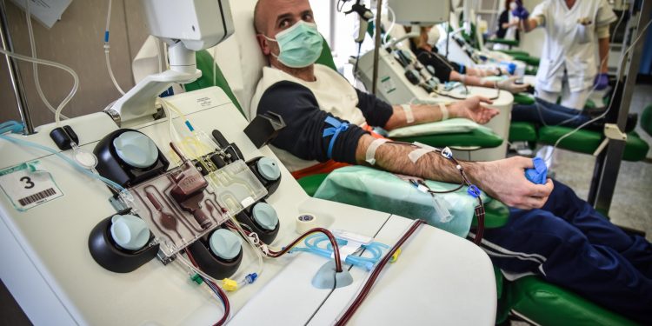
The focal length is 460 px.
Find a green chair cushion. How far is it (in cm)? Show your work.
Position in the image: (458, 139)
Endpoints: (394, 139), (502, 138)
Apparent span = √((502 − 394)² + (139 − 138)²) = 108 px
True span ≈ 33.8 cm
Depth = focal length × true span ÷ apparent span = 460 × 33.8 ÷ 108 = 144.0 cm
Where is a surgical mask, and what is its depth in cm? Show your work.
Position in the image: (298, 44)
Endpoints: (274, 56), (321, 35)
Apparent span = √((321 − 274)² + (56 − 35)²) = 51 px
True span ≈ 14.4 cm
Depth = focal length × true span ÷ apparent span = 460 × 14.4 ÷ 51 = 129.9 cm
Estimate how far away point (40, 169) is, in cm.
68.0
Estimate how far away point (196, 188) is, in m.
0.769
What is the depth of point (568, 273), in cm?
96.3
